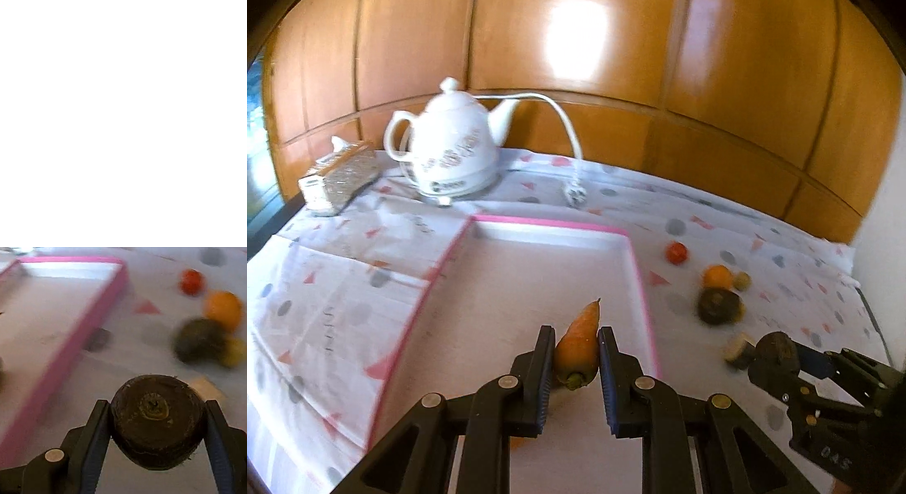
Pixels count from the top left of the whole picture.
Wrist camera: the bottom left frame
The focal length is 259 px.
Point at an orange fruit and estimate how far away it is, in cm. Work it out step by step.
Position in the image: (224, 306)
Opposite edges: (207, 297), (242, 321)
Span in the image = √((242 - 207)² + (321 - 297)²) = 42 px
Physical span ≈ 3.9 cm
Depth = focal length · physical span / span in the image = 259 · 3.9 / 42 = 24.1 cm
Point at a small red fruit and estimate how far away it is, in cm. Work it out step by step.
Position in the image: (191, 282)
Opposite edges: (190, 296), (194, 269)
Span in the image = √((194 - 190)² + (296 - 269)²) = 27 px
Physical span ≈ 3.0 cm
Depth = focal length · physical span / span in the image = 259 · 3.0 / 27 = 28.8 cm
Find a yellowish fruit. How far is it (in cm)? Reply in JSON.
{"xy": [234, 350], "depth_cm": 20.0}
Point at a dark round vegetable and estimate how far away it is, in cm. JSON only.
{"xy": [157, 420], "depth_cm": 9.9}
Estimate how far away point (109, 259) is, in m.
0.294
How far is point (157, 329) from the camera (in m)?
0.248
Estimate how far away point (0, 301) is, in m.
0.309
